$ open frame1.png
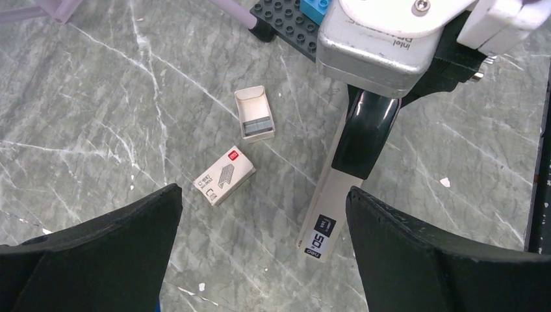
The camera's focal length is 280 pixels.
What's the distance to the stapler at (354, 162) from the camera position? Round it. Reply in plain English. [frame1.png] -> It's about 0.19 m away.
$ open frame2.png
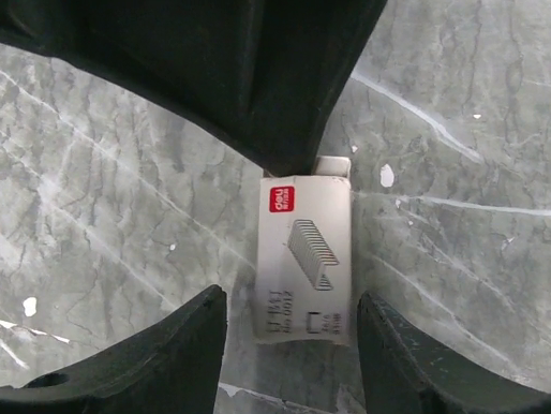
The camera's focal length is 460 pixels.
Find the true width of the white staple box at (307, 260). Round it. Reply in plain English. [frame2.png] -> I'd put it at 0.03 m.
